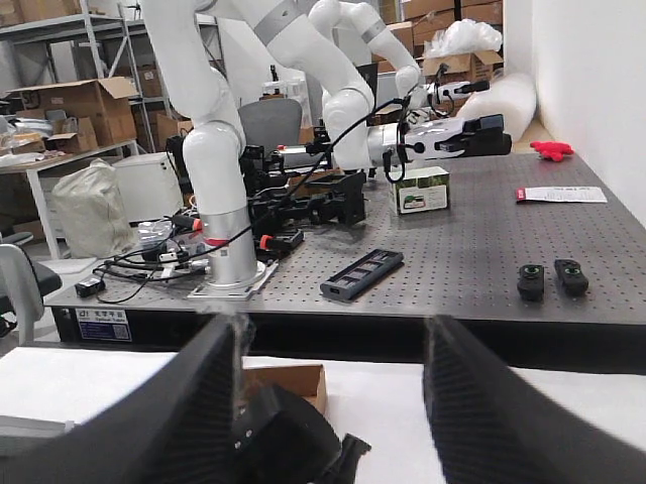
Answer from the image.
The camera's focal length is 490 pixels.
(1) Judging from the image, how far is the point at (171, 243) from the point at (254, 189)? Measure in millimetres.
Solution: 382 mm
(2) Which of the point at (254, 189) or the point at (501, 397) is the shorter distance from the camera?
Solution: the point at (501, 397)
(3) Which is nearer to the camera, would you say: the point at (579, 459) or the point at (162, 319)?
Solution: the point at (579, 459)
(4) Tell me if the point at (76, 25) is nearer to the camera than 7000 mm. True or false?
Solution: true
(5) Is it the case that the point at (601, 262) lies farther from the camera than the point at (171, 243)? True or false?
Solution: false
